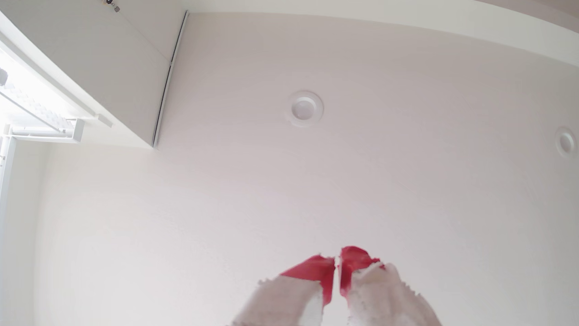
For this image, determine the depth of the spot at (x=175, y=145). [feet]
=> 5.2 feet
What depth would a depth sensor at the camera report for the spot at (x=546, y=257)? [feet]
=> 4.4 feet
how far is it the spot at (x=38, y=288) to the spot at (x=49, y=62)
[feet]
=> 3.9 feet
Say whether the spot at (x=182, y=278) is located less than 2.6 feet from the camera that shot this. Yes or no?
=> no
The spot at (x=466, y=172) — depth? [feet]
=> 4.8 feet
